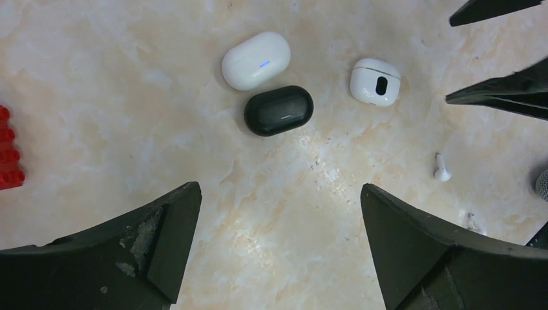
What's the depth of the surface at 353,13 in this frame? Depth: 297 millimeters.
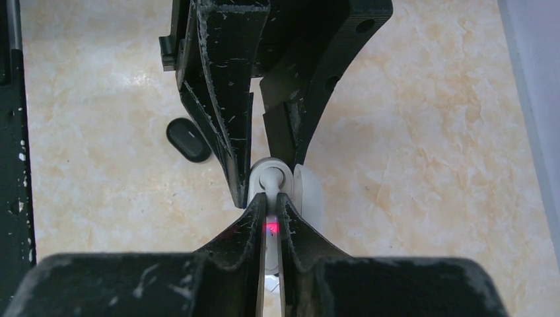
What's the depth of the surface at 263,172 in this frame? Depth: 154 millimeters.
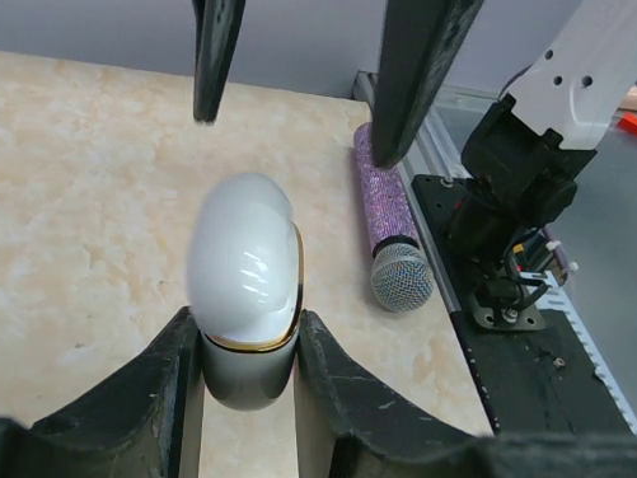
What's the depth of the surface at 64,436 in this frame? Depth: 63 millimeters.
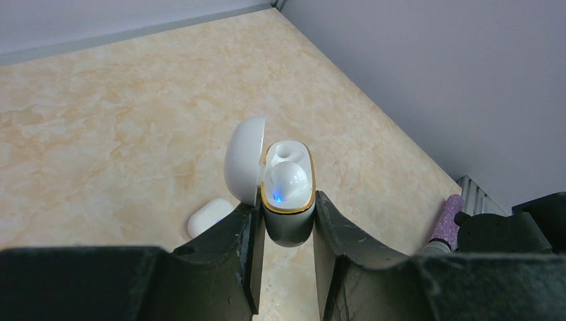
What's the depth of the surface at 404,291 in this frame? Depth: 34 millimeters.
